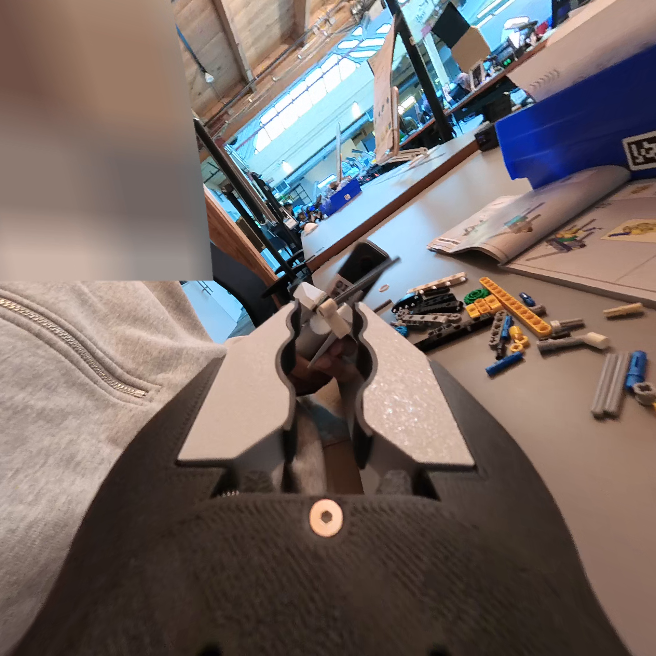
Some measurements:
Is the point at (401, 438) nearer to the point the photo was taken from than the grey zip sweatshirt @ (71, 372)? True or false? True
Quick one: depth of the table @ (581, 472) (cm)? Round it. 12 cm
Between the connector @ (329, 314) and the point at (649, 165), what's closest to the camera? The connector @ (329, 314)
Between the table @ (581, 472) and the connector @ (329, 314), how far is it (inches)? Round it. 5 in
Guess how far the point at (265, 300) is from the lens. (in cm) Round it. 143 cm
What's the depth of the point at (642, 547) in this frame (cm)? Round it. 10 cm
